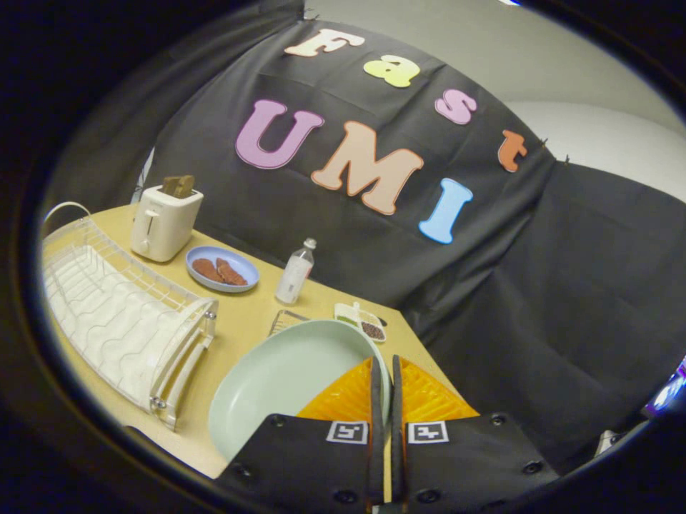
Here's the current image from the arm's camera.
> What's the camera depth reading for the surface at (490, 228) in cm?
roughly 92.0 cm
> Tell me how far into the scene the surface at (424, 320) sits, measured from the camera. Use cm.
roughly 101.5 cm
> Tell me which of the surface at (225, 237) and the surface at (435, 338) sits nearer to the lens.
the surface at (225, 237)
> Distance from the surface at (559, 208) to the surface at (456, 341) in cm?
roughly 99.8 cm
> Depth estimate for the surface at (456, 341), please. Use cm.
roughly 98.3 cm
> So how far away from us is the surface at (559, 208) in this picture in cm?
roughly 81.4 cm
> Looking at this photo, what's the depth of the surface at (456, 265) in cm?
roughly 100.2 cm
